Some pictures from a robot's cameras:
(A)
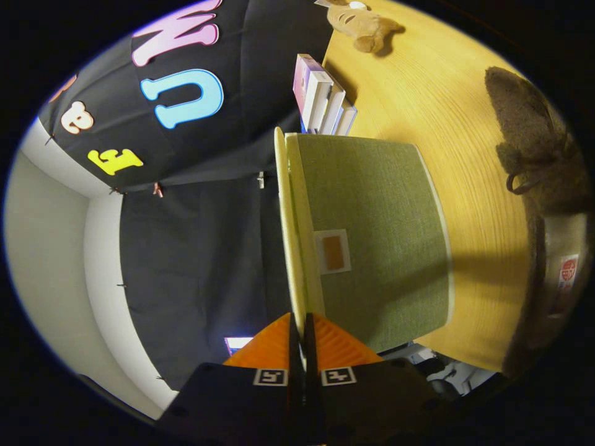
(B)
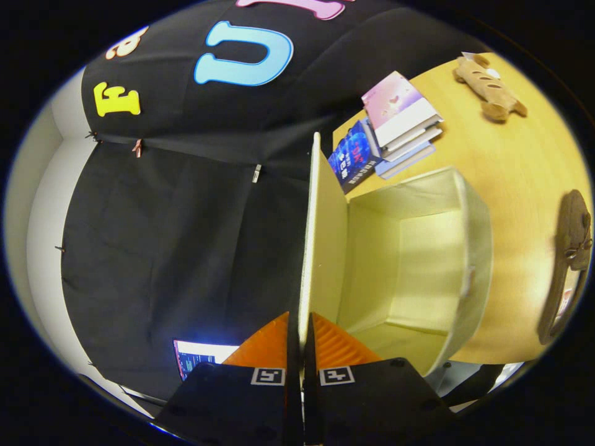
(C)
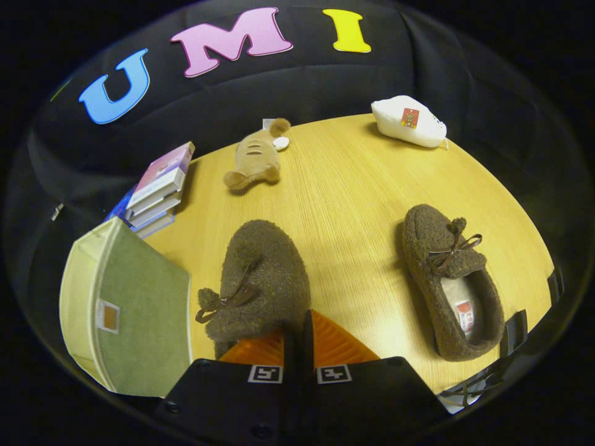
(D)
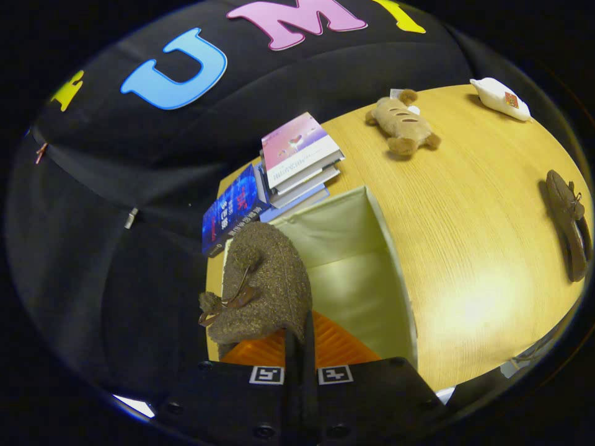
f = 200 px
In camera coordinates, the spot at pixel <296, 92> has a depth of 20.0 inches.
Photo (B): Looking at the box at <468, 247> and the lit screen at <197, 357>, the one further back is the lit screen.
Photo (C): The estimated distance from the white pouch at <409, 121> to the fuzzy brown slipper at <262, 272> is 16.9 inches.
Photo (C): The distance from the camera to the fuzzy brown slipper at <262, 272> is 5.3 inches.
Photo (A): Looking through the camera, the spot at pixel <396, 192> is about 7.2 inches away.
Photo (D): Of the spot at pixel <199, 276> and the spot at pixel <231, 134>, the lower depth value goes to the spot at pixel <231, 134>.
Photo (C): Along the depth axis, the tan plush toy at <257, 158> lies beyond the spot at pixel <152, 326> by 8.7 inches.
